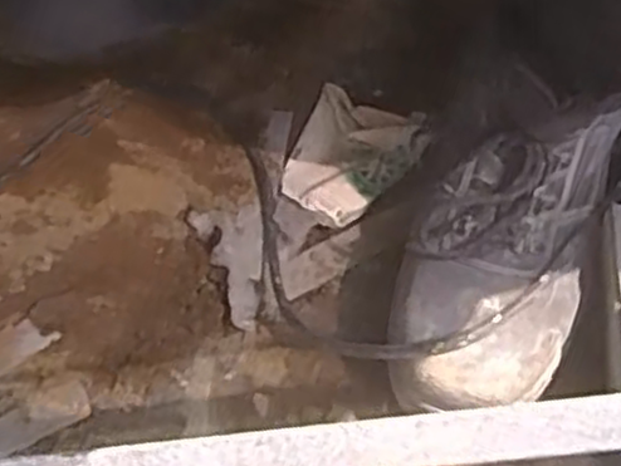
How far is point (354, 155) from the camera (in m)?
0.60
